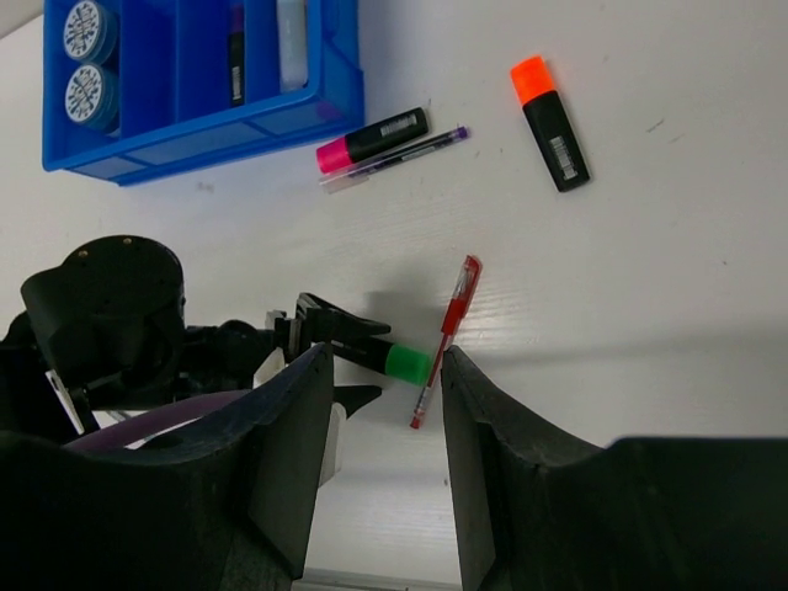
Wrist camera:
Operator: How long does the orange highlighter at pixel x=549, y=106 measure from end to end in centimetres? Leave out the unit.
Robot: 10.6
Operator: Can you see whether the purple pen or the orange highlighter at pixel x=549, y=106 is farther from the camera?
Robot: purple pen
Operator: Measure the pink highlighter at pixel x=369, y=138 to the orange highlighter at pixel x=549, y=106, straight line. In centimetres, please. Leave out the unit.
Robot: 15.1
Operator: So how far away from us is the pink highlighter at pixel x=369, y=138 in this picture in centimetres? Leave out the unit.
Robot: 41.9
